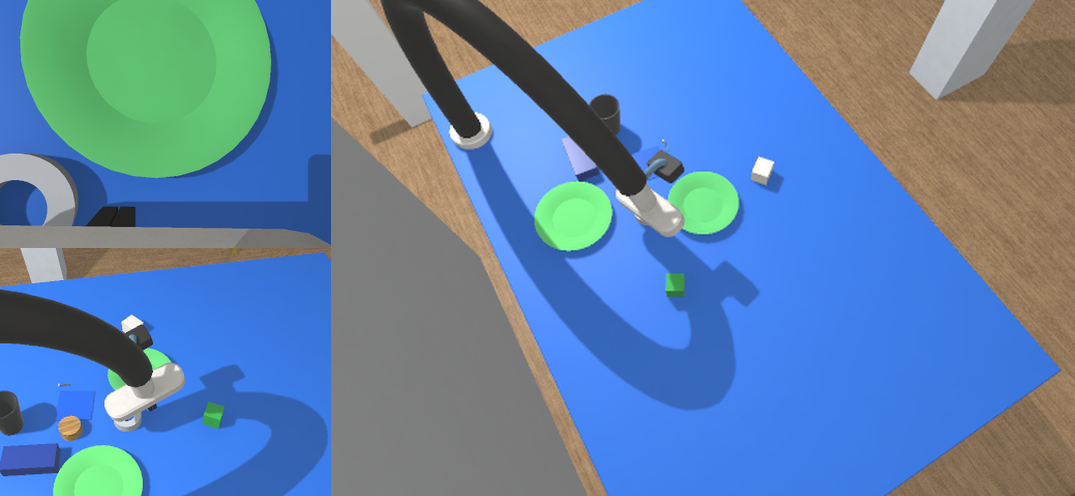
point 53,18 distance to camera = 159 millimetres
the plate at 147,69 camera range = 177 millimetres
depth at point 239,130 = 174 millimetres
